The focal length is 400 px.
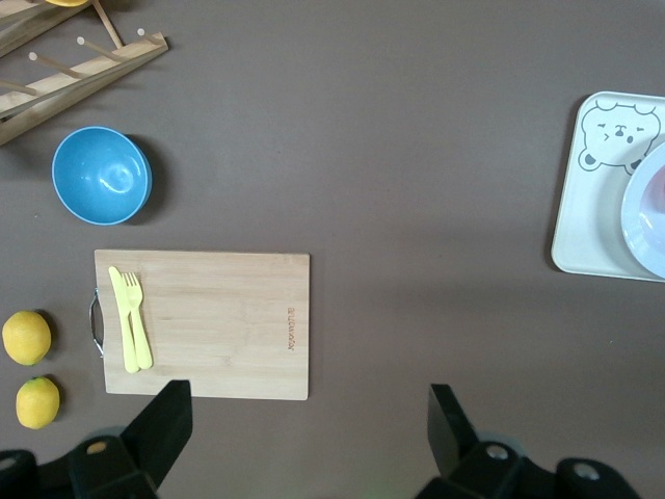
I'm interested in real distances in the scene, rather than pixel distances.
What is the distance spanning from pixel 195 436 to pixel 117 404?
0.139 m

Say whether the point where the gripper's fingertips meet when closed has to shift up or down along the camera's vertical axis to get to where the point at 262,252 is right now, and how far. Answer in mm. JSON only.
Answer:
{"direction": "up", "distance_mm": 65}

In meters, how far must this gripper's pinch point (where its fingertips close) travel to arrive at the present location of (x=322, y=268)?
0.462

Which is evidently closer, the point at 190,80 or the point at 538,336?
the point at 190,80

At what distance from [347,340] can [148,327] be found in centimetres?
31.5

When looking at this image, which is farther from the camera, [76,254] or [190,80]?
[76,254]

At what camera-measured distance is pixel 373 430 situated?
0.669m

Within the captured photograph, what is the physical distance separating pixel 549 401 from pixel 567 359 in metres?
0.078

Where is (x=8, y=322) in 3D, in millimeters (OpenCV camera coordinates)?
(-496, 104, 606)

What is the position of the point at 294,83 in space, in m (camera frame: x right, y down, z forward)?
(-0.059, -0.246, 0.580)

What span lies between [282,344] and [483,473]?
558 millimetres

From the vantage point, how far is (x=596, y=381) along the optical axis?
2.131 ft

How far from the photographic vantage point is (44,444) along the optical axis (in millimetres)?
681

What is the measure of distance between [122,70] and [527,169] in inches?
23.82

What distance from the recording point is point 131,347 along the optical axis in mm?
630

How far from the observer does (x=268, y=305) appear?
24.53 inches

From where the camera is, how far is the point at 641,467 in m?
0.672

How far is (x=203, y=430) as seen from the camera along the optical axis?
0.672m

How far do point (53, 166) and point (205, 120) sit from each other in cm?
21.4

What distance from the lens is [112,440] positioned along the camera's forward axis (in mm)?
109

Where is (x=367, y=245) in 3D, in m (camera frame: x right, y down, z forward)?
(0.048, -0.012, 0.618)

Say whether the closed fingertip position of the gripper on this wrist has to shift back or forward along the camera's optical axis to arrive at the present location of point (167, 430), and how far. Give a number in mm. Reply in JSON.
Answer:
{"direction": "back", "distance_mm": 35}

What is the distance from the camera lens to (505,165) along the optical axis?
597 millimetres

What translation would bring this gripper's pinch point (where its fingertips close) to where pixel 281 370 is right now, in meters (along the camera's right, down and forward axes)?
(-0.077, 0.124, 0.477)

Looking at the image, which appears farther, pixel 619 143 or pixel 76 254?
pixel 76 254
